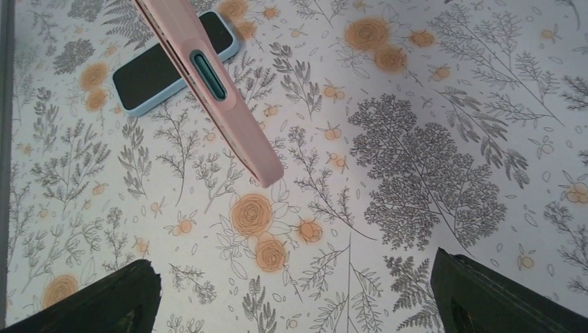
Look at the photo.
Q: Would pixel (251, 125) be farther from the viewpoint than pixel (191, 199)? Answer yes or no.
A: no
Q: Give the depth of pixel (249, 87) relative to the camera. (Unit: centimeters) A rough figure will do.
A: 32 cm
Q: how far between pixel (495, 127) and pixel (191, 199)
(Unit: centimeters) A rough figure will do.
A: 28 cm
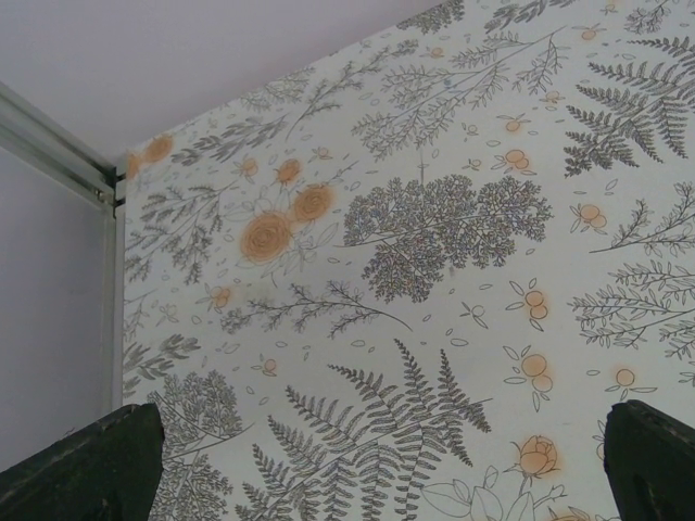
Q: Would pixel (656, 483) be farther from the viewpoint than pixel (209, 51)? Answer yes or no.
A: no
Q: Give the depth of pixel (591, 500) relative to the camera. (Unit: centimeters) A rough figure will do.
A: 21 cm
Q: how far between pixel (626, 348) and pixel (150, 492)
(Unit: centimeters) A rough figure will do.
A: 22 cm
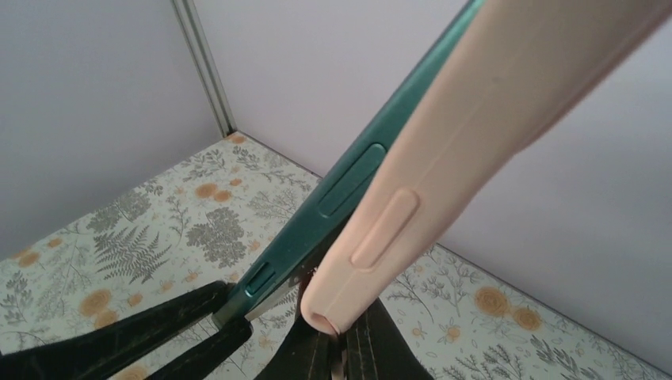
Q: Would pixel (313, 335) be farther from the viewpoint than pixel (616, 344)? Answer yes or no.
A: no
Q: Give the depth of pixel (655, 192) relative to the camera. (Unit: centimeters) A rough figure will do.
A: 26 cm
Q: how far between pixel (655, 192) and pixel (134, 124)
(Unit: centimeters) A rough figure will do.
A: 76 cm
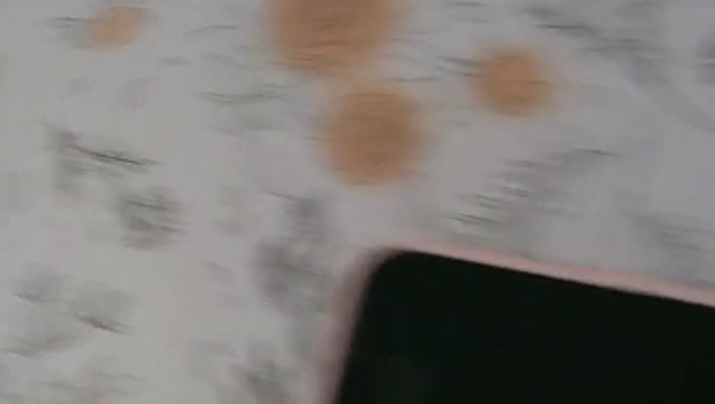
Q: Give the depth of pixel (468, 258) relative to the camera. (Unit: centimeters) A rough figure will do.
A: 22 cm
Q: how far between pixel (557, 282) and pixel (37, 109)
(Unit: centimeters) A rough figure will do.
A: 16 cm
